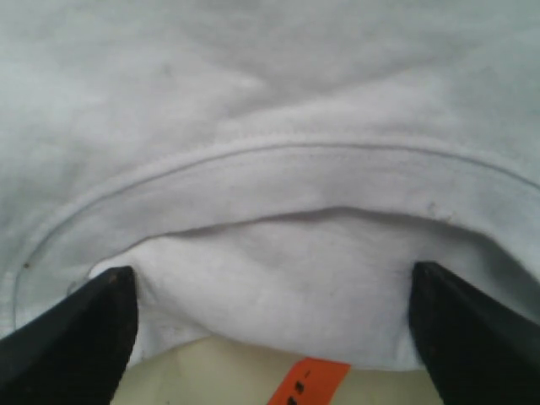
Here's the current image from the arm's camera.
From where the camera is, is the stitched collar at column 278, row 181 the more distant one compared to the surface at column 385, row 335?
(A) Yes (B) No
B
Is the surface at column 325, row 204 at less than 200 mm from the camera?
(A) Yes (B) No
A
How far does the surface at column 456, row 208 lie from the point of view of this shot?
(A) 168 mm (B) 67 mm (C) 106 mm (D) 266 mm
C
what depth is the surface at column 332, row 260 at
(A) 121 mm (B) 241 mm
A
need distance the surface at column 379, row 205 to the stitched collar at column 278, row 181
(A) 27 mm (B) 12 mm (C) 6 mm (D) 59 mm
A
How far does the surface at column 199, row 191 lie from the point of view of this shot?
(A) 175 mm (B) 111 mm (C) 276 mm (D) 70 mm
B
